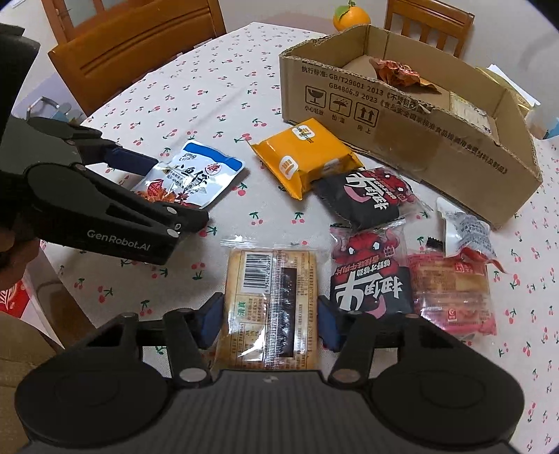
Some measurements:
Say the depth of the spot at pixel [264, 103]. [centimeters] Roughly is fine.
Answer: ~27 cm
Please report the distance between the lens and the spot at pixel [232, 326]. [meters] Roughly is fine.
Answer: ~0.13 m
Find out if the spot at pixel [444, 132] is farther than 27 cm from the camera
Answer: Nope
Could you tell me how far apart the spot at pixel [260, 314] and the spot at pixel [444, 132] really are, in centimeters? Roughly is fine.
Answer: ~18 cm
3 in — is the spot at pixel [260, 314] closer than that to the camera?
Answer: Nope
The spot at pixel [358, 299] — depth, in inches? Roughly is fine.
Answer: ~6 in
